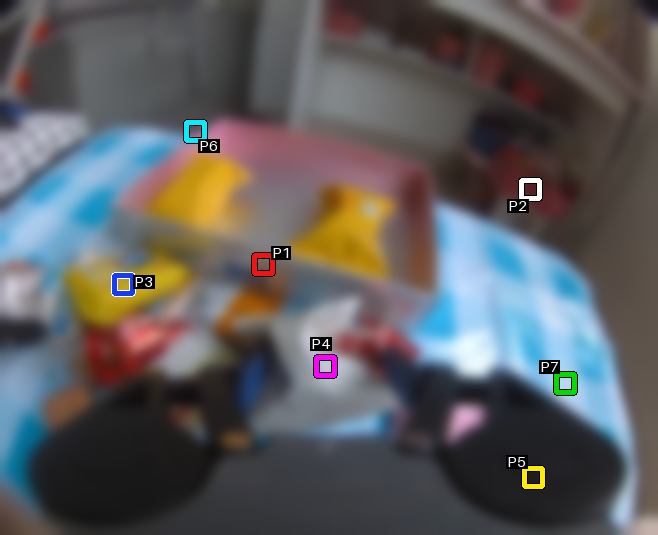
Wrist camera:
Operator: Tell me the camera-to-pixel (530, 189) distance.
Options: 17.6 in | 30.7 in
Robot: 30.7 in
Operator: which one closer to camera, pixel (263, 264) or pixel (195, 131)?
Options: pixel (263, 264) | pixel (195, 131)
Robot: pixel (263, 264)
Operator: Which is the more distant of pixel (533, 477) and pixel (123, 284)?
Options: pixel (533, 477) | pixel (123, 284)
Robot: pixel (123, 284)
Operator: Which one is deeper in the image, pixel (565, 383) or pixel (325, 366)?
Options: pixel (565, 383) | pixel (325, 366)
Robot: pixel (565, 383)
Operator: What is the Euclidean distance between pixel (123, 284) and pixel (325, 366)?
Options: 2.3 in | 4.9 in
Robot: 4.9 in
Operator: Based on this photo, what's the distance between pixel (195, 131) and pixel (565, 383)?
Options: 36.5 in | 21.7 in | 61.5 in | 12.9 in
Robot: 36.5 in
